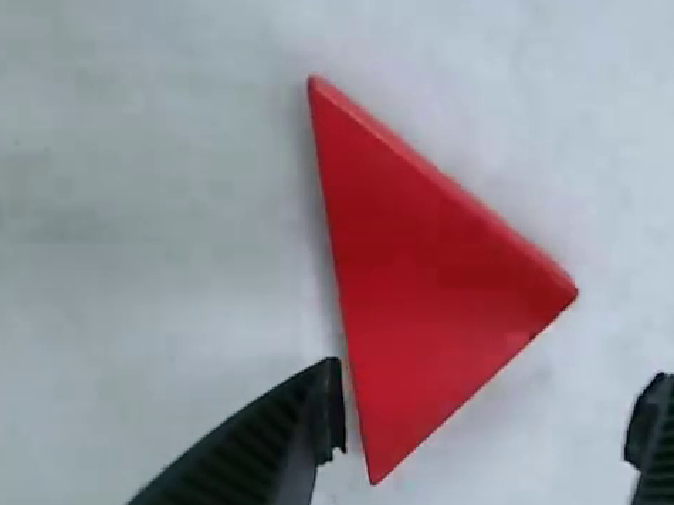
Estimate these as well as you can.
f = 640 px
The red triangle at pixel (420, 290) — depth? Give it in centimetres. roughly 12.7 centimetres
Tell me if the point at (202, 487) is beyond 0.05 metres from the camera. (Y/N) Y
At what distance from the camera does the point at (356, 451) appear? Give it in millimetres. roughly 163 millimetres
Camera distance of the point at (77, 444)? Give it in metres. roughly 0.167 metres
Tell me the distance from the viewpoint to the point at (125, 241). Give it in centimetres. roughly 14.1 centimetres
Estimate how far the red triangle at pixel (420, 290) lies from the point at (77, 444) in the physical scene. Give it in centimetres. roughly 10.1 centimetres
